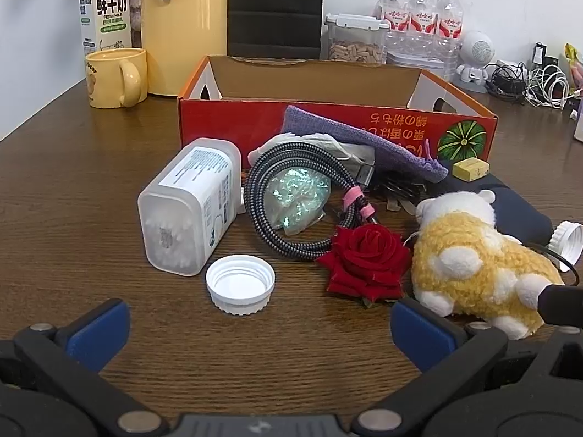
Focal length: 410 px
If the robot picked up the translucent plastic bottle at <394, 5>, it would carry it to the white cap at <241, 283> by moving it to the left in the frame.
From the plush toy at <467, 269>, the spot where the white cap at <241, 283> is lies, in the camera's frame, 13 cm to the left, 1 cm down and 3 cm forward.
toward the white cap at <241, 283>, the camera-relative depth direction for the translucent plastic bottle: closer
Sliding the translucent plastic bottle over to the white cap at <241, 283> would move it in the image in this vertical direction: down.
